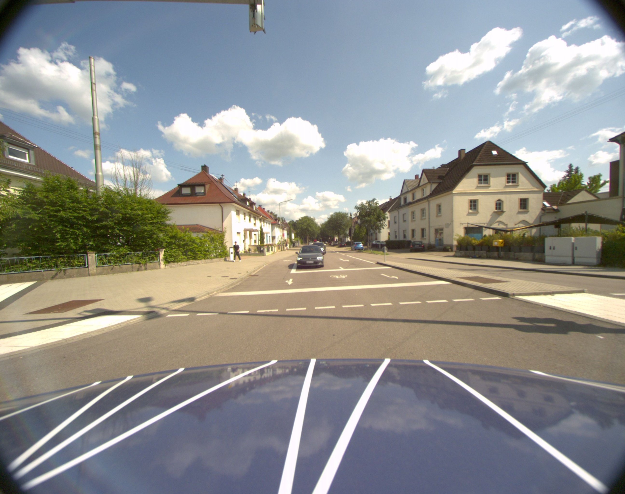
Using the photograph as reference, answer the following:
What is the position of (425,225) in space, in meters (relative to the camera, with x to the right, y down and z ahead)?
(16.49, -3.59, 32.42)

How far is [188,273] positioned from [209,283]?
12.7 feet

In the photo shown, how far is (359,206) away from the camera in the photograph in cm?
3286

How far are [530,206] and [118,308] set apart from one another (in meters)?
37.2

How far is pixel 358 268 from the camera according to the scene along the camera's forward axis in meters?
13.4

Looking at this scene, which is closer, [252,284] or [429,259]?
[252,284]

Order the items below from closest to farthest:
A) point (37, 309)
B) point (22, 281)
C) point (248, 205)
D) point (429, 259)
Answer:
point (37, 309)
point (22, 281)
point (429, 259)
point (248, 205)

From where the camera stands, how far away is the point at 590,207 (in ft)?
74.7

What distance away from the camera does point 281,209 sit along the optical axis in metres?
38.1

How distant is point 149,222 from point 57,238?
3.71m

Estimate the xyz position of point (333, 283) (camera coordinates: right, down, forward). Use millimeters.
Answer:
(822, 1407, 9220)

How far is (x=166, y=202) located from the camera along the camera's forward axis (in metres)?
25.1

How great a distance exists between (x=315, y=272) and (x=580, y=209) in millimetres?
31002

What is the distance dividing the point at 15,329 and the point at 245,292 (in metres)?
5.30

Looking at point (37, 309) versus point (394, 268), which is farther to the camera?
point (394, 268)

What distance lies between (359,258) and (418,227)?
63.3ft

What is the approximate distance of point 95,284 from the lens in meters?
9.71

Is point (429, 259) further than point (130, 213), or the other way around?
point (429, 259)

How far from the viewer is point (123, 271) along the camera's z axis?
1221 cm

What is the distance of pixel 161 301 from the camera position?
6.88 meters

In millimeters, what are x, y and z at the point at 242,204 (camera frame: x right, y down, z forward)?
(-10002, -6288, 30702)

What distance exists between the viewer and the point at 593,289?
22.1 feet

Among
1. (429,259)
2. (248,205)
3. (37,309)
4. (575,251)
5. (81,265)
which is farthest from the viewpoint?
(248,205)
